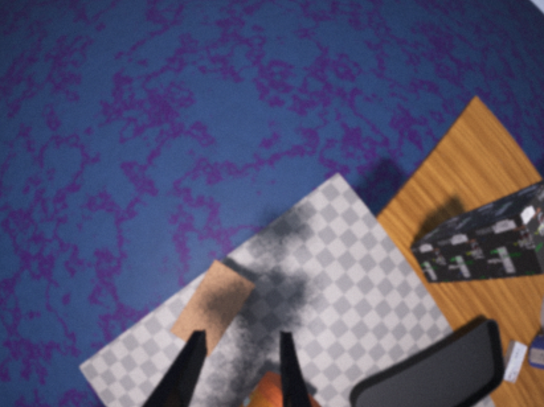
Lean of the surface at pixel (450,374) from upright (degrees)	90°
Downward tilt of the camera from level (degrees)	74°
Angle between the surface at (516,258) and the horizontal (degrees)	90°
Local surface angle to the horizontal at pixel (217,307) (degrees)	0°
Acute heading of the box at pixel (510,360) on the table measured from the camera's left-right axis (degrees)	66°
